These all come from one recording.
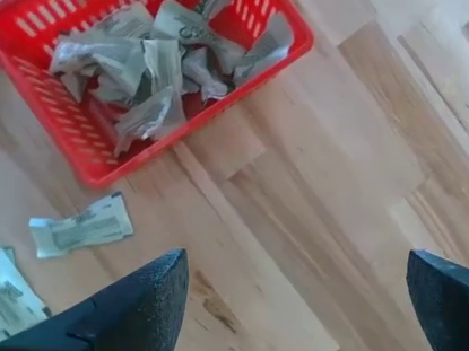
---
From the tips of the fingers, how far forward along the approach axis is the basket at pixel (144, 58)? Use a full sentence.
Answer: To be level with the basket at pixel (144, 58), the gripper must still advance 0.148 m.
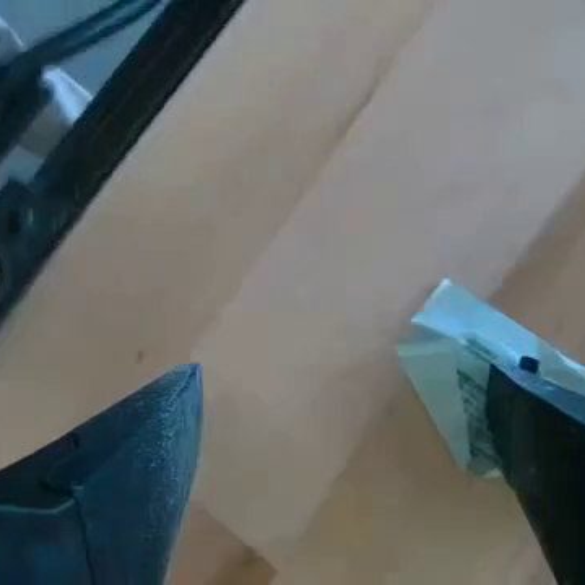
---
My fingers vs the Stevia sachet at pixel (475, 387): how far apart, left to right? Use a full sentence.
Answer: To be in line with the Stevia sachet at pixel (475, 387), the fingertips should slide 0.020 m right.
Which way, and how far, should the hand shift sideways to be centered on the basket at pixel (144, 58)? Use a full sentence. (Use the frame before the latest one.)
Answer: To be in line with the basket at pixel (144, 58), the fingertips should slide 0.088 m left.
